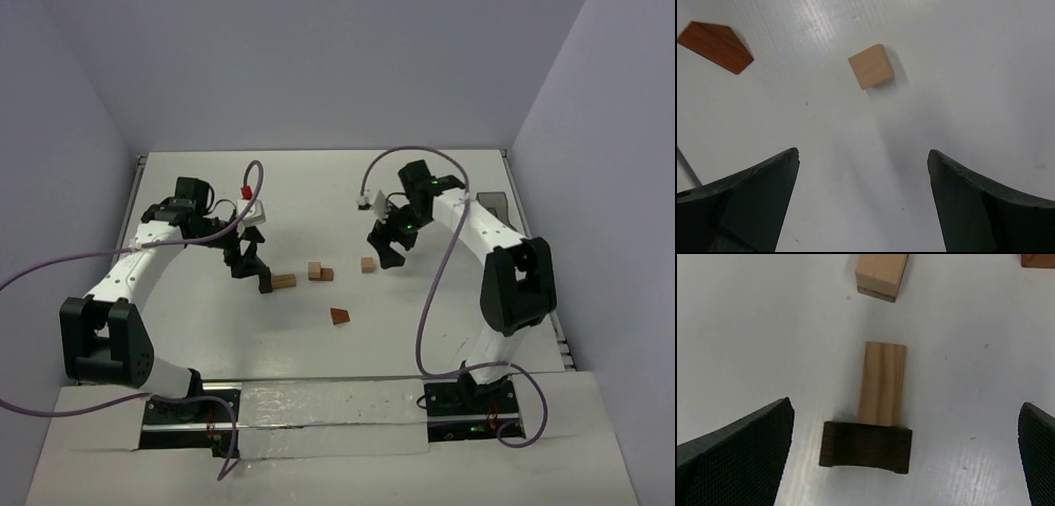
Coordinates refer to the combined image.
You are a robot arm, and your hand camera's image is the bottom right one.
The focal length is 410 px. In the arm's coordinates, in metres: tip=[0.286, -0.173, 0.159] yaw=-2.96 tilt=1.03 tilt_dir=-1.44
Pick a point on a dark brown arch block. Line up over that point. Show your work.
Dark brown arch block: pixel (865, 447)
Where the gripper would land: (895, 415)
Error right in the picture ~ -0.020 m
Error up in the picture ~ -0.022 m
Picture right, in the arm's axes = (cos(yaw), sin(yaw)) = (cos(-2.96), sin(-2.96)) = (-0.984, -0.181)
Picture up, in the arm's axes = (-sin(yaw), cos(yaw)) = (0.181, -0.984)
Move = error right * picture right + error up * picture up = -0.020 * (-0.984, -0.181) + (-0.022) * (0.181, -0.984) = (0.016, 0.025) m
Goal = tip + move = (0.286, -0.173) + (0.016, 0.025) = (0.302, -0.148) m
Length of the move = sqrt(0.016**2 + 0.025**2) = 0.030 m
Lined up already (within 0.02 m)? 0.030 >= 0.02, so no
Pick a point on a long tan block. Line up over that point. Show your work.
Long tan block: pixel (882, 383)
Where the gripper would land: (895, 415)
Error right in the picture ~ -0.009 m
Error up in the picture ~ 0.023 m
Picture right, in the arm's axes = (cos(yaw), sin(yaw)) = (cos(-2.96), sin(-2.96)) = (-0.984, -0.181)
Picture up, in the arm's axes = (-sin(yaw), cos(yaw)) = (0.181, -0.984)
Move = error right * picture right + error up * picture up = -0.009 * (-0.984, -0.181) + 0.023 * (0.181, -0.984) = (0.013, -0.021) m
Goal = tip + move = (0.286, -0.173) + (0.013, -0.021) = (0.299, -0.194) m
Length of the move = sqrt(0.013**2 + (-0.021)**2) = 0.025 m
Lined up already (within 0.02 m)? 0.025 >= 0.02, so no
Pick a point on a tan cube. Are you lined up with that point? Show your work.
Tan cube: pixel (878, 265)
Where the gripper would land: (895, 415)
Error right in the picture ~ -0.013 m
Error up in the picture ~ 0.099 m
Picture right, in the arm's axes = (cos(yaw), sin(yaw)) = (cos(-2.96), sin(-2.96)) = (-0.984, -0.181)
Picture up, in the arm's axes = (-sin(yaw), cos(yaw)) = (0.181, -0.984)
Move = error right * picture right + error up * picture up = -0.013 * (-0.984, -0.181) + 0.099 * (0.181, -0.984) = (0.031, -0.095) m
Goal = tip + move = (0.286, -0.173) + (0.031, -0.095) = (0.317, -0.268) m
Length of the move = sqrt(0.031**2 + (-0.095)**2) = 0.100 m
Lined up (within 0.02 m)? 0.100 >= 0.02, so no
